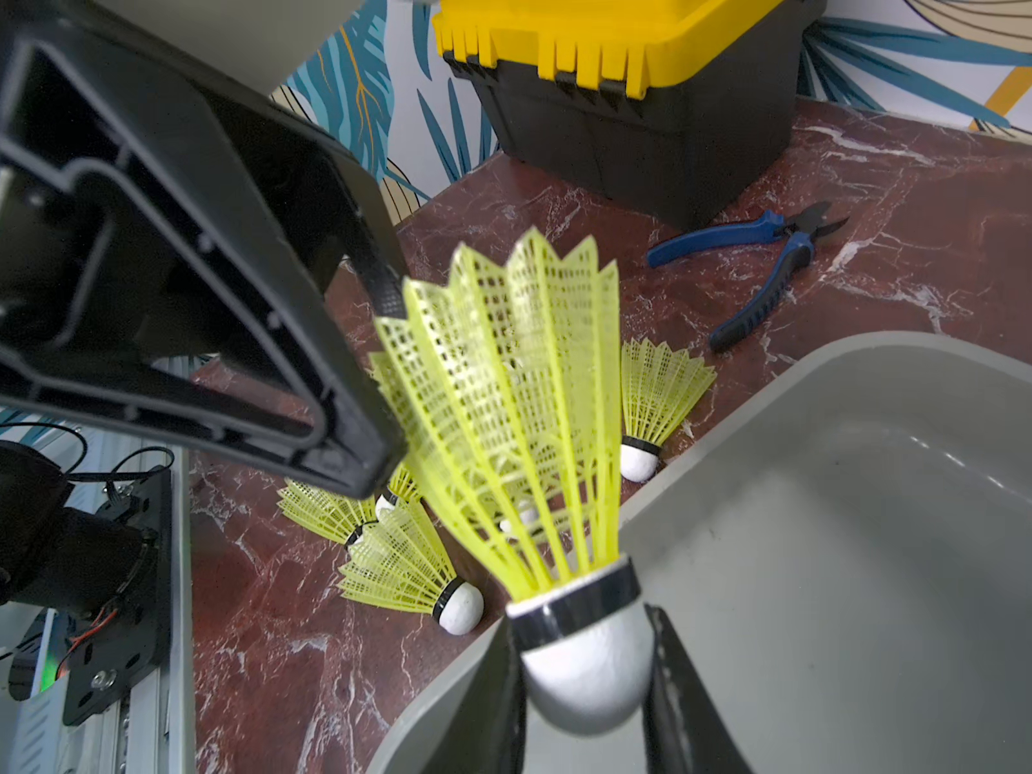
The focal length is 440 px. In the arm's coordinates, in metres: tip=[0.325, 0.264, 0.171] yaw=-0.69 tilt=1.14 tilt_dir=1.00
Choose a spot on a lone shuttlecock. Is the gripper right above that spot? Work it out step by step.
Lone shuttlecock: at (657, 402)
Where the gripper would land: (584, 630)
Error right in the image: about 0.014 m
Error up in the image: about 0.136 m
Image right, in the arm's axes = (cos(yaw), sin(yaw)) = (cos(-0.69), sin(-0.69)) = (0.771, -0.637)
Image up, in the arm's axes = (-sin(yaw), cos(yaw)) = (0.637, 0.771)
Move = error right * image right + error up * image up = 0.014 * (0.771, -0.637) + 0.136 * (0.637, 0.771) = (0.097, 0.096) m
Goal = tip + move = (0.325, 0.264) + (0.097, 0.096) = (0.422, 0.360) m
Length of the move = sqrt(0.097^2 + 0.096^2) = 0.136 m
Lined up (within 0.02 m)? 0.136 >= 0.02, so no
